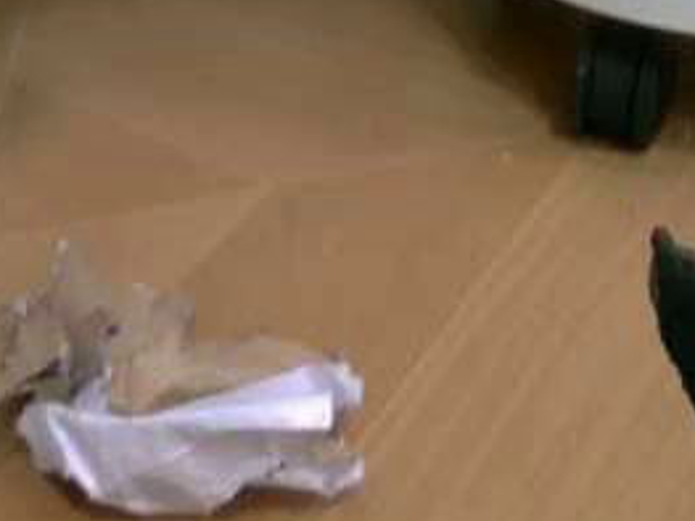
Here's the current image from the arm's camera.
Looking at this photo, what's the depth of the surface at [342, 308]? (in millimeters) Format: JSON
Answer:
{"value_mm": 463}
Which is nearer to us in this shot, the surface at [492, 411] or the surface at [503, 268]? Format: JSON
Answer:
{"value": "surface at [492, 411]"}
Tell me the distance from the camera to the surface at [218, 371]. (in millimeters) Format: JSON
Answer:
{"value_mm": 367}
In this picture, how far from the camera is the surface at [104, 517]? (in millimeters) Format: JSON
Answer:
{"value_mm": 381}
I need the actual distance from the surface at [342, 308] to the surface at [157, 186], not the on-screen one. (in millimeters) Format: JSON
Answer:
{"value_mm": 157}
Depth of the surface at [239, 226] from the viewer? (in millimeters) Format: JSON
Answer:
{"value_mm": 514}
